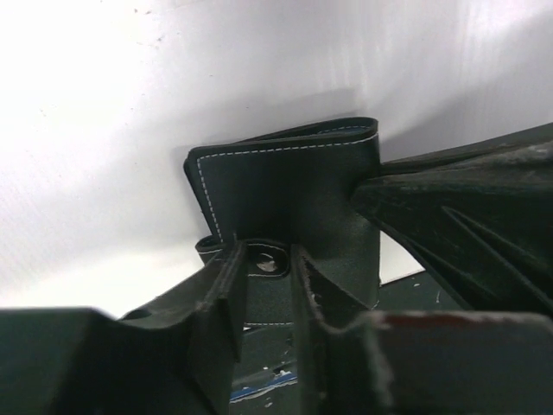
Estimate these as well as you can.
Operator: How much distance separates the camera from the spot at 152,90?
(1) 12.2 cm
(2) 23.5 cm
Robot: 1
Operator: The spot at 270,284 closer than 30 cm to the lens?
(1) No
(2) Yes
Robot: 2
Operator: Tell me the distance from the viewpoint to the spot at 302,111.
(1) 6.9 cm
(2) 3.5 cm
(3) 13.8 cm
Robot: 3
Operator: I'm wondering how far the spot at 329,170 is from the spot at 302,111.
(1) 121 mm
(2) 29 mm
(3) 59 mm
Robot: 2
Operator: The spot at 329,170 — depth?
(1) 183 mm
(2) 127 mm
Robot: 2
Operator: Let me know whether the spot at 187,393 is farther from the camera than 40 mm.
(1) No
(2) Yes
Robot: 2
